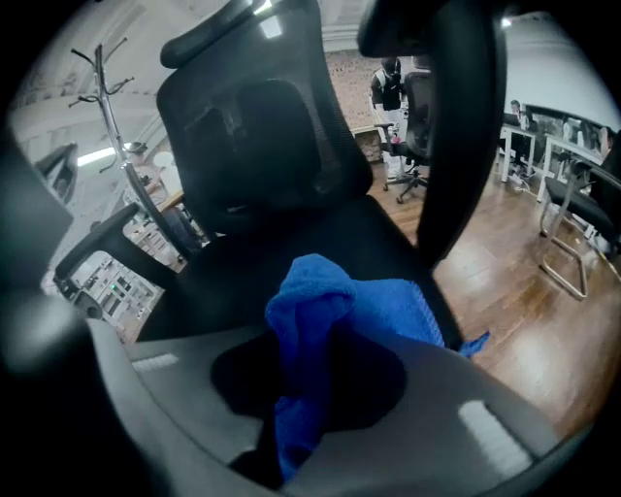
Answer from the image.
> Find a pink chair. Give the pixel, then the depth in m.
Pink chair not found
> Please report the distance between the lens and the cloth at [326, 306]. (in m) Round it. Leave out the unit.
0.08
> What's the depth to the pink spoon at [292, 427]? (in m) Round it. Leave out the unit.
Pink spoon not found
